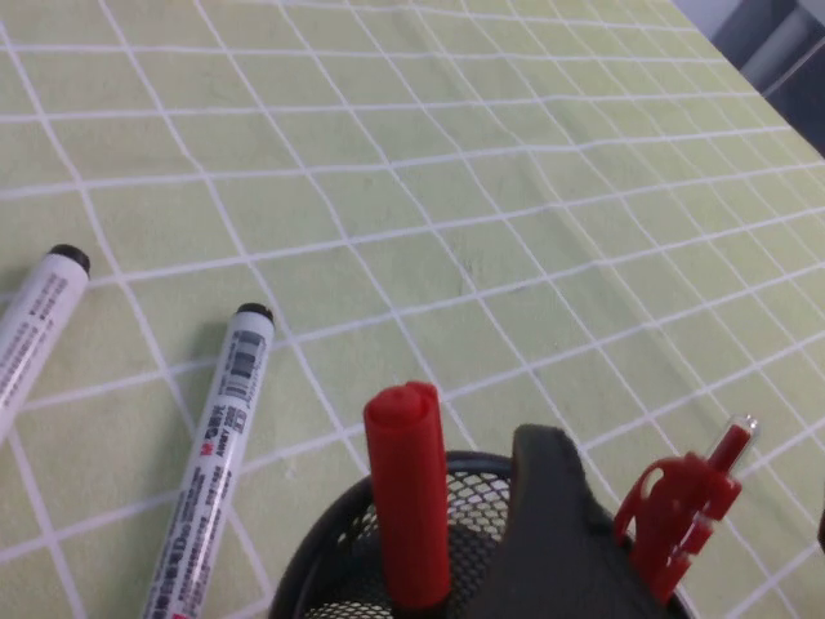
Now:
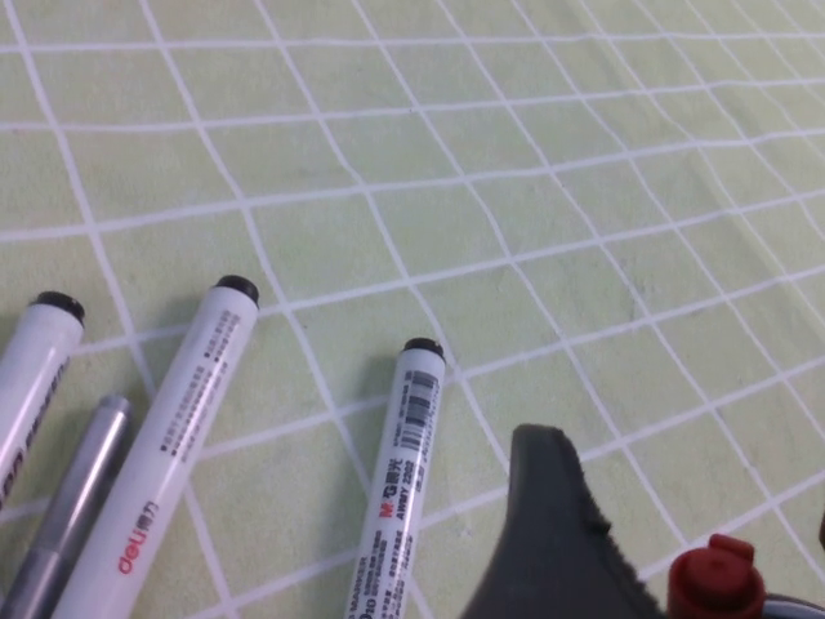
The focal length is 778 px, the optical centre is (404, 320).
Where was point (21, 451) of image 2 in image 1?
out of view
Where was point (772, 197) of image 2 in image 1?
[596, 195]
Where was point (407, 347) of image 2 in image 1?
[238, 311]
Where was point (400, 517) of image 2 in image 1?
[219, 455]
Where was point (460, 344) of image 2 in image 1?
[294, 314]
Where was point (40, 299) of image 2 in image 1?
out of view
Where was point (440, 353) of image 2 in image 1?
[269, 317]
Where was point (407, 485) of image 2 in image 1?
[229, 427]
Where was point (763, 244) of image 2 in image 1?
[585, 233]
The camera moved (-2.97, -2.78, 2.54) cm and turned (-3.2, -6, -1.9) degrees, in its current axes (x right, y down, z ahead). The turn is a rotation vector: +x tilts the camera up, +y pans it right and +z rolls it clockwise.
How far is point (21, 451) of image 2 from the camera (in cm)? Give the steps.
Match in image 1: out of view, so can't triangulate
Estimated depth ≈ 18.9 cm
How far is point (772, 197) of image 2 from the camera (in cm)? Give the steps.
Match in image 1: (596, 195)
Lens distortion: small
Corrected for the turn = (596, 195) rotated by (3.2, 6, 1.9) degrees = (693, 153)
Parallax in x = 693 - 772 = -79 px
Pixels from centre = 693 - 404 = 289 px
Depth = (focal length · move right - pixels from centre · move ahead) / parallax = (778 · (-2.97) - 289 · 2.54) / (-79) = (-2310.66 - 734.06) / (-79) = -3044.72 / (-79) = 38.5 cm
